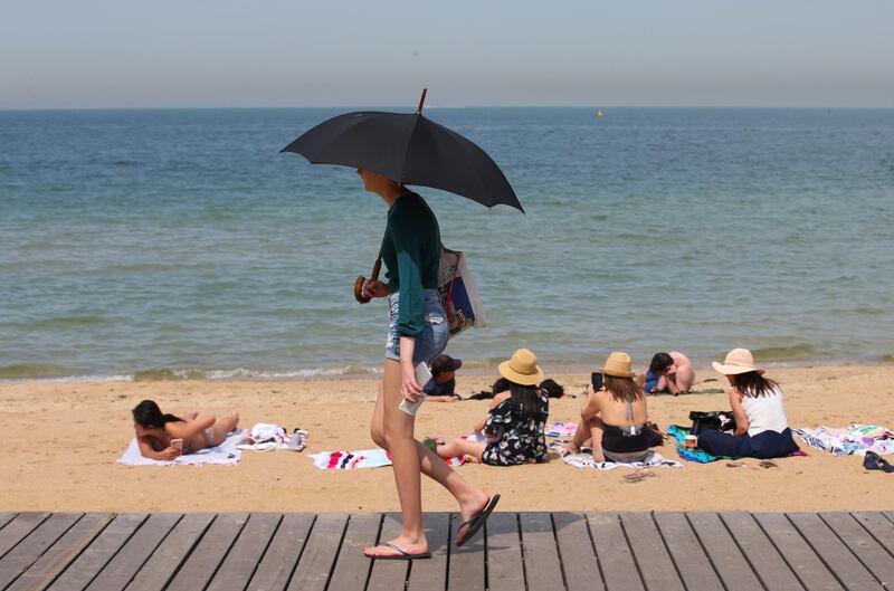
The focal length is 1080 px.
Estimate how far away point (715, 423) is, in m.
8.42
